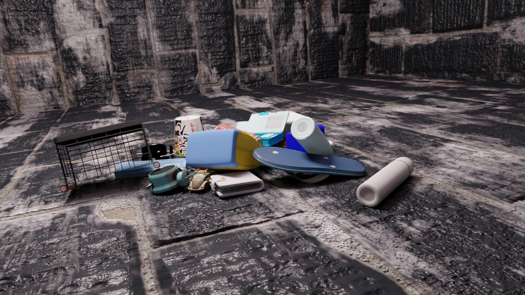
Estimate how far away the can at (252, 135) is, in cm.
123.8
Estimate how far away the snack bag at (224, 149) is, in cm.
103.8
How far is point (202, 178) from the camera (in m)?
0.942
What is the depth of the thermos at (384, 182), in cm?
85.6
